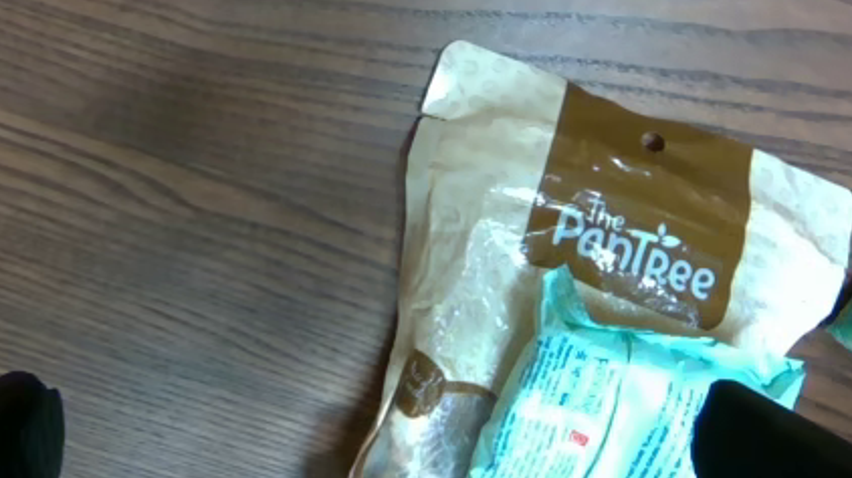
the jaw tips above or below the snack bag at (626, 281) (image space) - below
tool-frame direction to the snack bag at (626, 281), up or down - down
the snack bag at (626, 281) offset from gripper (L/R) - right: 8.3 cm
